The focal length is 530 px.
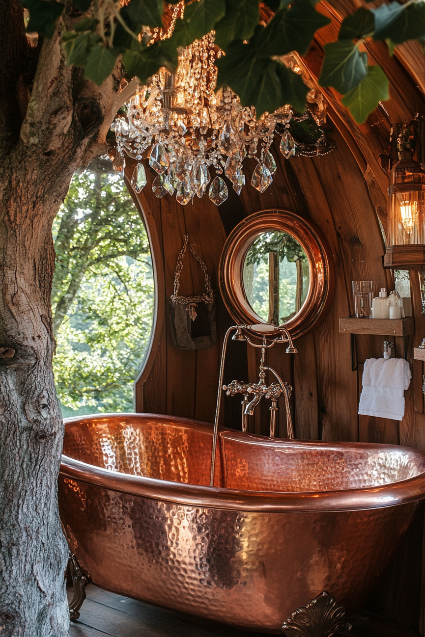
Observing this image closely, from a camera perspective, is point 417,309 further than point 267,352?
No

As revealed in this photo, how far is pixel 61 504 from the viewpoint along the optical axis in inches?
83.5

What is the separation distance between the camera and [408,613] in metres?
2.23

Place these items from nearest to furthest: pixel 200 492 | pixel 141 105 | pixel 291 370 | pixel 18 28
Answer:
pixel 18 28 → pixel 200 492 → pixel 141 105 → pixel 291 370

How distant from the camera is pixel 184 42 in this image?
588 mm

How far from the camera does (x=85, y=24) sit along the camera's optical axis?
0.58m

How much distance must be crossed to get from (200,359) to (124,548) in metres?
1.33

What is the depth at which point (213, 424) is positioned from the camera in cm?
274

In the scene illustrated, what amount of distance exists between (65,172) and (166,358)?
2.14 metres

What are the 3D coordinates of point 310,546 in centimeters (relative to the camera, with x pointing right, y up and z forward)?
(32, -75, 175)

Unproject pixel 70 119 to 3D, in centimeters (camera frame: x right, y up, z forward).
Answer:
(-26, 36, 96)

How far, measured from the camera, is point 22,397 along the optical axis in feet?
3.57

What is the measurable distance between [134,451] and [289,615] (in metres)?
1.28

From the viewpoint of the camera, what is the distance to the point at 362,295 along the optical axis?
251 centimetres

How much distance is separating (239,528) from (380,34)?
161 cm

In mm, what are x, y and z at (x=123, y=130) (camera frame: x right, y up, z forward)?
(-365, 773, 2188)

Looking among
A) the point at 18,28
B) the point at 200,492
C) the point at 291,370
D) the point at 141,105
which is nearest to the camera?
the point at 18,28

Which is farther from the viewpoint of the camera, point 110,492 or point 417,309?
point 417,309

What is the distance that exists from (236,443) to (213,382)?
556 millimetres

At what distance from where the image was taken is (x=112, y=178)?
4833mm

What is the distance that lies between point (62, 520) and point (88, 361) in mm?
3048

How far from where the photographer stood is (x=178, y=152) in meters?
2.19

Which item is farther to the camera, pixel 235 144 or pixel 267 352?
pixel 267 352
